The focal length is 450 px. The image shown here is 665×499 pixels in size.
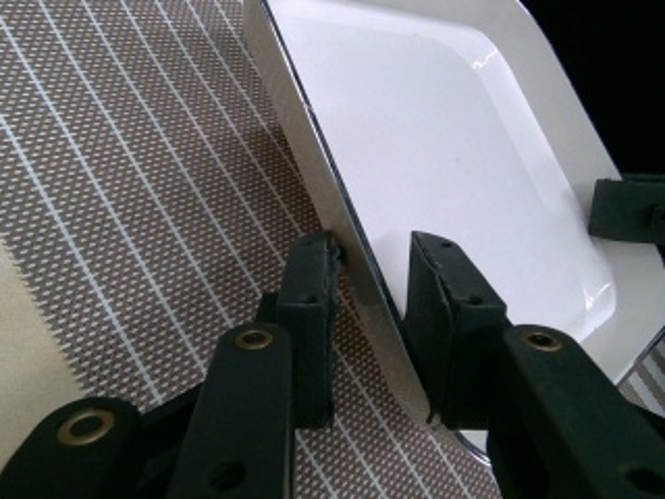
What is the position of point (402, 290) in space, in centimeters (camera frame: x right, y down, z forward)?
(1.9, 1.1, 12.6)

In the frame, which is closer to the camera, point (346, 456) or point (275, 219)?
point (346, 456)

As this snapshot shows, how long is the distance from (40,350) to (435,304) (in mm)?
86

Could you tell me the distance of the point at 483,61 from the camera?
189 millimetres

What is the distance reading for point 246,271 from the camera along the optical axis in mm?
133

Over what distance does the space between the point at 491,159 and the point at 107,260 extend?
0.139 m

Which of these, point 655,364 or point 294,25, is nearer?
point 294,25

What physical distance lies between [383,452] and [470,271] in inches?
2.91

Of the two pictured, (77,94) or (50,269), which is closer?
(50,269)

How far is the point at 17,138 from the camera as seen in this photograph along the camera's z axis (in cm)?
11.6

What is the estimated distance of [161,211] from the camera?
128mm

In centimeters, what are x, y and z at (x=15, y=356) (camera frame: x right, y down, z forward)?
(-6.8, 2.3, 9.6)

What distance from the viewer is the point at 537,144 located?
0.622 ft

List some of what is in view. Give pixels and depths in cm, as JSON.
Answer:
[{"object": "plate", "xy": [445, 136], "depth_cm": 16.6}]

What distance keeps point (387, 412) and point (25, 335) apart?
0.098 metres

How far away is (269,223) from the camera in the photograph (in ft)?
0.478

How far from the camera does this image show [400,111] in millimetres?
156

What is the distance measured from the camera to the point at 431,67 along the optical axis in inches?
6.82
